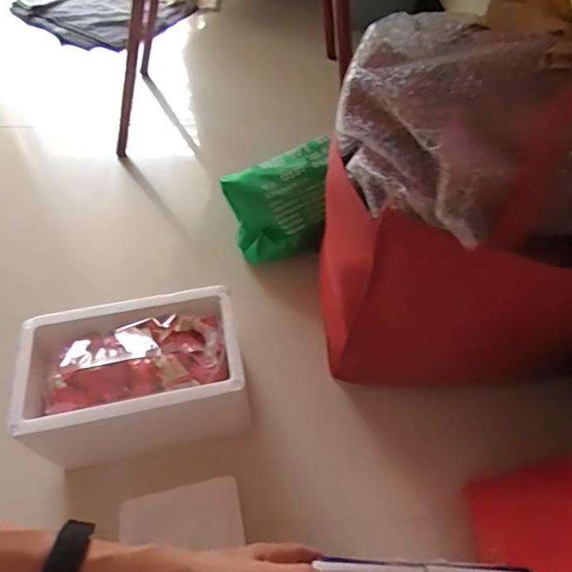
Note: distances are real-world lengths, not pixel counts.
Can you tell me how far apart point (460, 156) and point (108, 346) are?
1.436ft

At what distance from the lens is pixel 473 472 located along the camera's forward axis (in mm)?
612

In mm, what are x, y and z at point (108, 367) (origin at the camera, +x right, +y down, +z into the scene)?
(-201, 89, 540)

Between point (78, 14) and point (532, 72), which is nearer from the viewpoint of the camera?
point (532, 72)

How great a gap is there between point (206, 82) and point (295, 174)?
1.10 m

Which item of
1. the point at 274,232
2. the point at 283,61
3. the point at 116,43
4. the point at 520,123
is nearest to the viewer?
the point at 520,123

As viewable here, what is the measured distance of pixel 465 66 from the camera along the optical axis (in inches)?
14.88

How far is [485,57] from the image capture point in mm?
378

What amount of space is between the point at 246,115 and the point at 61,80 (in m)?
0.64

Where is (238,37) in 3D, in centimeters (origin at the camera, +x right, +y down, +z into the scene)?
(-16.3, -86.2, 153.6)

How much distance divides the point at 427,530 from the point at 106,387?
41.9 centimetres

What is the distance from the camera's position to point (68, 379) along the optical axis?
0.54 meters

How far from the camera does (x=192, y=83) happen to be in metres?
1.67

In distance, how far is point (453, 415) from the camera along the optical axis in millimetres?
651

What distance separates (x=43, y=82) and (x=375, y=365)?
134.5 centimetres

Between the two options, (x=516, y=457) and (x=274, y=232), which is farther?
(x=274, y=232)

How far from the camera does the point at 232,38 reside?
154.2 centimetres

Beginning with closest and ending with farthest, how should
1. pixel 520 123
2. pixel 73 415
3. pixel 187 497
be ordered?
pixel 520 123 → pixel 73 415 → pixel 187 497

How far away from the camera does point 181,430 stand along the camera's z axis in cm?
67.3

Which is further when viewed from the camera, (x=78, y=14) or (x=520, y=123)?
(x=78, y=14)

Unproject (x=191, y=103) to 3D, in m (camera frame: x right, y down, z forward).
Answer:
(-0.362, -0.704, 1.724)

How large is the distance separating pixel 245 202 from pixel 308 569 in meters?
0.54

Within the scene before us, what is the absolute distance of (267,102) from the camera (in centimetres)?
168.7
